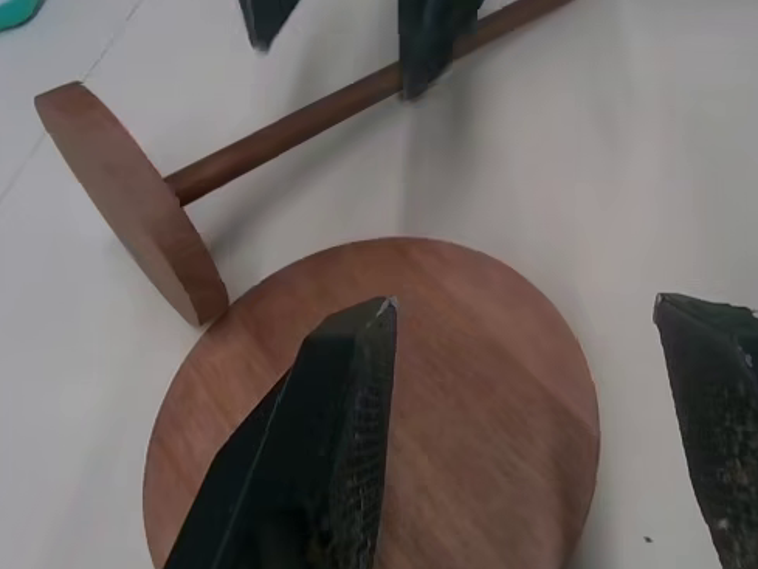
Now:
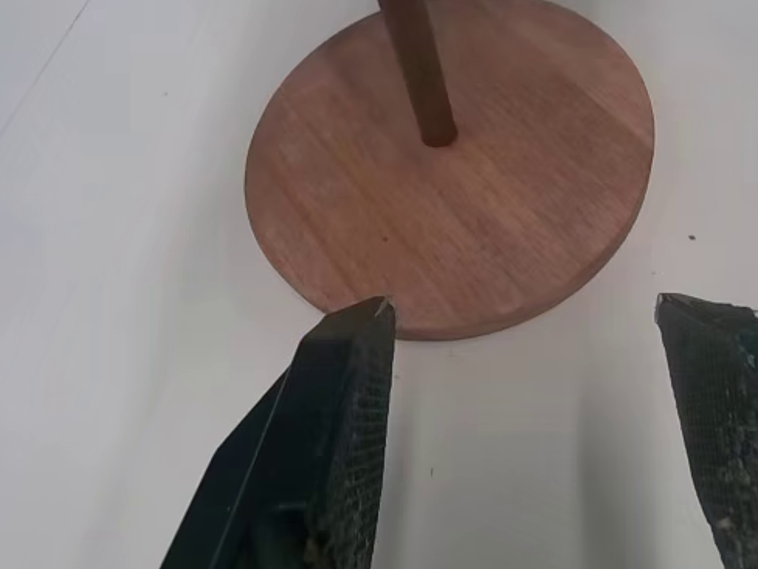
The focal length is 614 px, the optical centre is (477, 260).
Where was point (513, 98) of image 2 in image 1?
[446, 369]
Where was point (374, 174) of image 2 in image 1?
hidden
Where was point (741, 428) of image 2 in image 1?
on the gripper
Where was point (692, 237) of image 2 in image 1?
[648, 537]
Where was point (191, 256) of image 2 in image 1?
out of view
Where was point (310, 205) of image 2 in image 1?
hidden
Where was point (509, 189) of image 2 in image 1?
[444, 491]
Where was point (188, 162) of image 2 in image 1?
[80, 436]
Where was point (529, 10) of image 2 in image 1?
[459, 258]
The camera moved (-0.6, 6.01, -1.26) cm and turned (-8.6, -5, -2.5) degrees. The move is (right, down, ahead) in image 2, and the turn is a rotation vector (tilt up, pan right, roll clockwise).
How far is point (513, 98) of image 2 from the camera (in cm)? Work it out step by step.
Same point in image 1: (446, 369)
Lens distortion: small
Corrected for the turn = (446, 369) rotated by (8.6, 5, 2.5) degrees = (497, 275)
Parallax in y = 275 - 98 = 177 px
Pixels from centre = 275 - 260 = 15 px
Depth = (focal length × move down - pixels from centre × move ahead) / parallax = (614 × 6.01 - 15 × (-1.26)) / 177 = (3690.14 - (-18.9)) / 177 = 3709.04 / 177 = 21.0 cm
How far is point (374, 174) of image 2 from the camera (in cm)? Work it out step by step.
Same point in image 1: hidden, so can't triangulate
Depth by eye ≈ 20.2 cm
